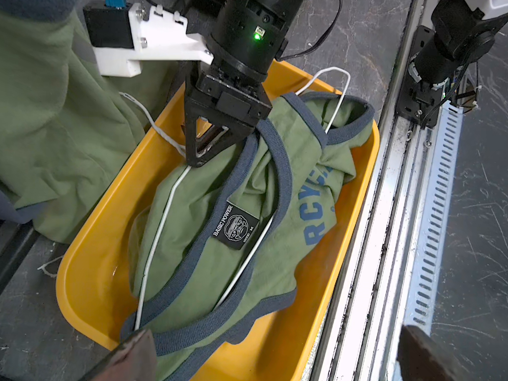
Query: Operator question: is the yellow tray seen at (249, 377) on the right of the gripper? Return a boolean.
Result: false
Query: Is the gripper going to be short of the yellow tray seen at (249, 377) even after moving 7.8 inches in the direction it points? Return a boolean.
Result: false
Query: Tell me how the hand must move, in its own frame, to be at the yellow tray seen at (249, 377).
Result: 1.1 inches left; 8.7 inches down; 4.8 inches forward
